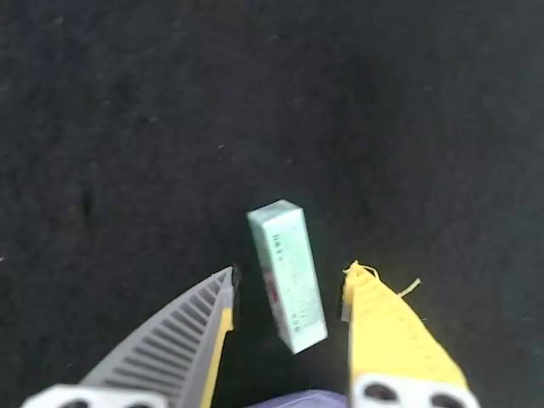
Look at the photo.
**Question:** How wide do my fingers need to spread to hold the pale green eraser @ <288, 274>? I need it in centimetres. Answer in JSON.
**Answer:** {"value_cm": 2.3}

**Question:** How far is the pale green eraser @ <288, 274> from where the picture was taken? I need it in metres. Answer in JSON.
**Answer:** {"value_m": 0.154}

